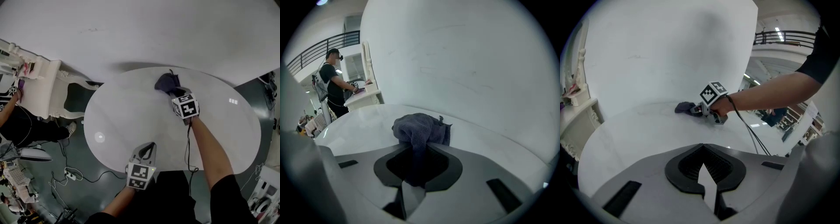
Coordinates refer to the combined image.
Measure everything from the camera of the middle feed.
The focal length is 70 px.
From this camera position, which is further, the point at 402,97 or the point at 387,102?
the point at 387,102

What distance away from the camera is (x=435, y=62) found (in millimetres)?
154

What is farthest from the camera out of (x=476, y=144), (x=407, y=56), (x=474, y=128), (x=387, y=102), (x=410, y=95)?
(x=387, y=102)

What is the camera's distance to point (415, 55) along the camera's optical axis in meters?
0.18

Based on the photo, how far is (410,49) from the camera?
0.603ft

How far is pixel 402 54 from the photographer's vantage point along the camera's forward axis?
0.726ft

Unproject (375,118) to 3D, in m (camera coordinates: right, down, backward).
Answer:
(-0.167, 0.030, -0.222)

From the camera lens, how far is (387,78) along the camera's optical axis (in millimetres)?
422

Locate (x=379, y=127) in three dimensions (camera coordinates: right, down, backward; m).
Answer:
(-0.122, 0.051, -0.180)

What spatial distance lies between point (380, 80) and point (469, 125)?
0.74 metres

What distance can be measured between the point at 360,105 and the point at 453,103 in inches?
34.93

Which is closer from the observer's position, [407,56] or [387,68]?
[407,56]

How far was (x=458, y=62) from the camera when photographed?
0.384ft

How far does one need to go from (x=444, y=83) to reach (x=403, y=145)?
17.1 centimetres

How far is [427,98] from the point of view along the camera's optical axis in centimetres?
23.3

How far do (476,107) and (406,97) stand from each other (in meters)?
0.29

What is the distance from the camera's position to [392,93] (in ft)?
1.48
